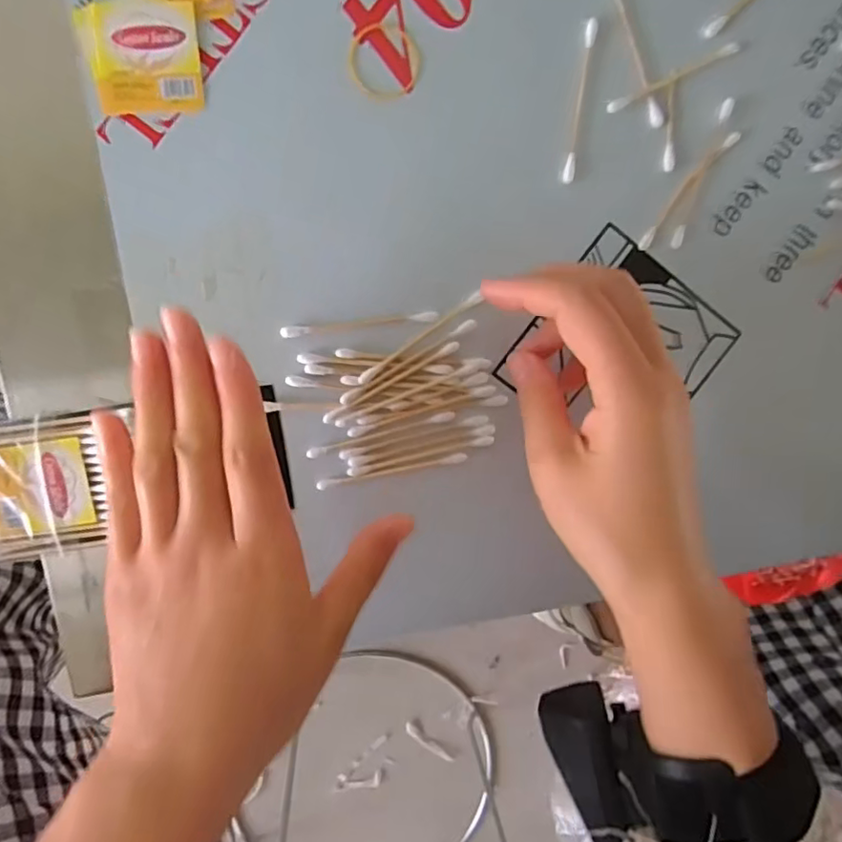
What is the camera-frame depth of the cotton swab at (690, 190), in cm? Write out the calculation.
Edges: (735, 130), (648, 251)
Physical size parallel to the image plane ≈ 7.2 cm
Size in the image = √((735 − 648)² + (251 − 130)²) = 149 px
Focal length ≈ 590 px
Depth = focal length × physical size ÷ size in the image = 590 × 7.2 ÷ 149 = 28.5 cm
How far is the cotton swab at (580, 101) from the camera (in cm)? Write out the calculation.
Edges: (593, 16), (566, 185)
Physical size parallel to the image plane ≈ 7.8 cm
Size in the image = √((593 − 566)² + (185 − 16)²) = 171 px
Depth = focal length × physical size ÷ size in the image = 590 × 7.8 ÷ 171 = 26.9 cm
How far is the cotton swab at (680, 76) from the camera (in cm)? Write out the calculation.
Edges: (608, 112), (740, 48)
Physical size parallel to the image plane ≈ 6.8 cm
Size in the image = √((740 − 608)² + (112 − 48)²) = 147 px
Depth = focal length × physical size ÷ size in the image = 590 × 6.8 ÷ 147 = 27.3 cm
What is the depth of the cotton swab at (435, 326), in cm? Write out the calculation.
Edges: (359, 381), (482, 294)
Physical size parallel to the image plane ≈ 7.0 cm
Size in the image = √((482 − 359)² + (381 − 294)²) = 151 px
Depth = focal length × physical size ÷ size in the image = 590 × 7.0 ÷ 151 = 27.4 cm
